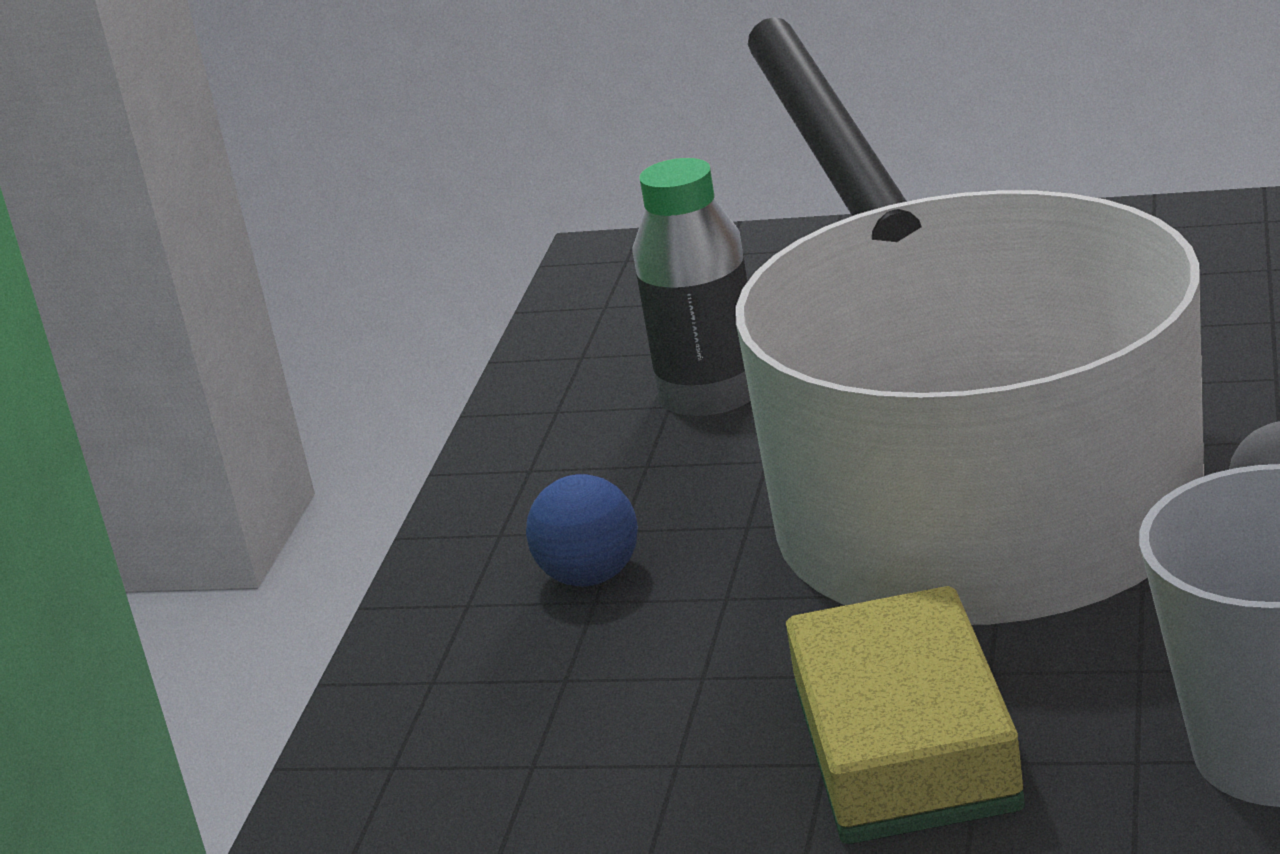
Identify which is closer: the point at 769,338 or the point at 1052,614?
the point at 1052,614

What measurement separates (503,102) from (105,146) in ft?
4.75

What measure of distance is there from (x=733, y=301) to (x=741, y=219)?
2124 millimetres

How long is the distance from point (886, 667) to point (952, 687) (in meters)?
0.03

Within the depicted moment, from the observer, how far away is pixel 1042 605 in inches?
33.57

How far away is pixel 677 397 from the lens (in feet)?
3.38

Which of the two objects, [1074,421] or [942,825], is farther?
[1074,421]

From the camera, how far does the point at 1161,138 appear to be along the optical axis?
3.13 metres

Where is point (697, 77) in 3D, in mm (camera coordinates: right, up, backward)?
(87, 528, -3613)

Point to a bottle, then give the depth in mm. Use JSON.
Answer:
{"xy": [690, 289], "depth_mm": 1000}

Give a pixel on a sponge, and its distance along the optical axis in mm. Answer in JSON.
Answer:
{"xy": [904, 715], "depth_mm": 765}

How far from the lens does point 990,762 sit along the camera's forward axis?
75.1 centimetres

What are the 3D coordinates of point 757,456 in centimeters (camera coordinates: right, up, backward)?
(4.9, -1.2, -99.0)

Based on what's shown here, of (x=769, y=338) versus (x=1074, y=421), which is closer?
(x=1074, y=421)

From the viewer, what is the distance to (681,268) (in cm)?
99.6

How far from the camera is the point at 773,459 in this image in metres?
0.88

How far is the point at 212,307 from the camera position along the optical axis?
7.871ft

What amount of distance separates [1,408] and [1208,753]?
75.6 cm

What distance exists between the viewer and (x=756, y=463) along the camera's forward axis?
985 millimetres
